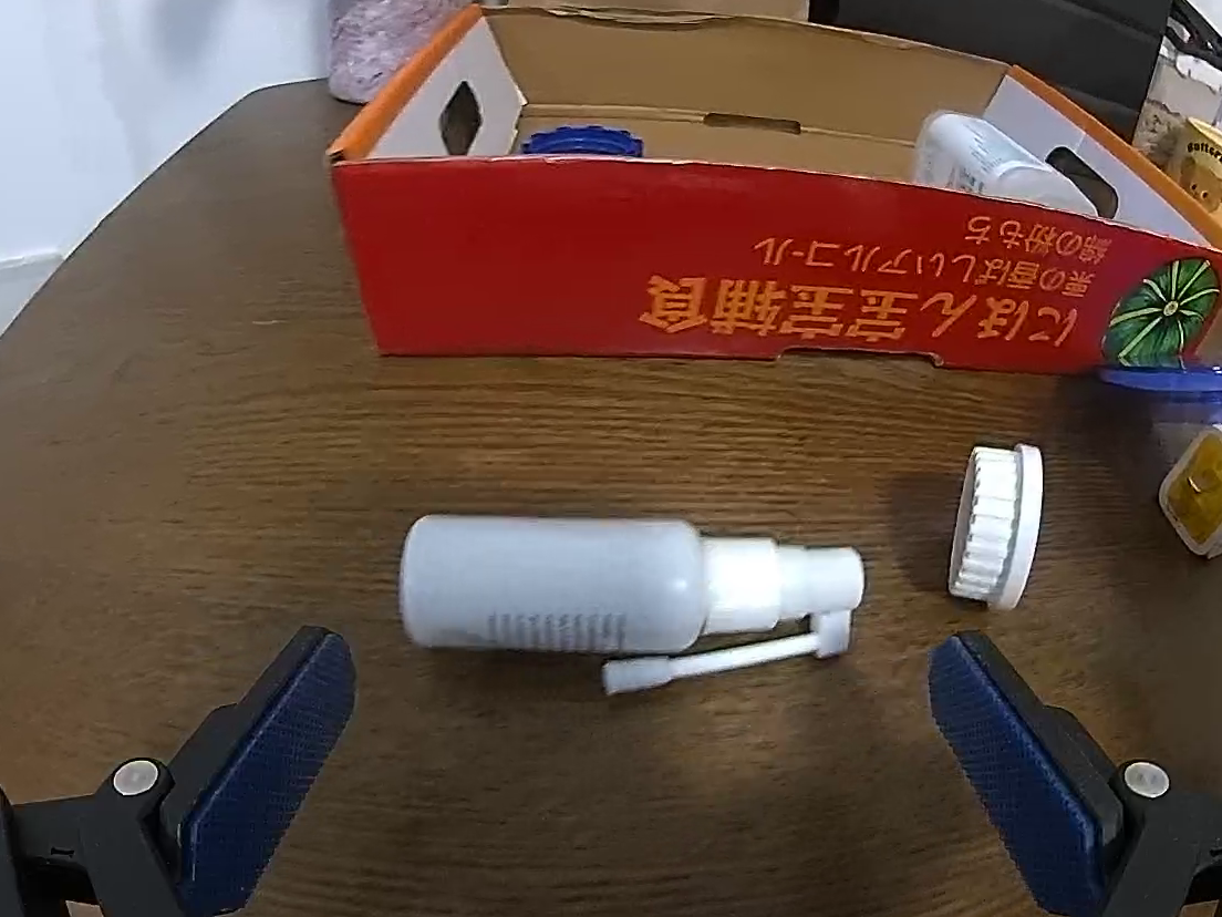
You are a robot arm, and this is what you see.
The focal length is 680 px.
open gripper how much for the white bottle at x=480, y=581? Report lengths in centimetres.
Best guess: 2.7 centimeters.

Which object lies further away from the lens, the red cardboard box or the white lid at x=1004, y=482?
The red cardboard box.

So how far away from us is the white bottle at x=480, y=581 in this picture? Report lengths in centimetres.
About 12.8 centimeters from the camera.

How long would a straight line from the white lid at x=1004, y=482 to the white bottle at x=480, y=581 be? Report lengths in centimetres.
My estimate is 11.5 centimeters.

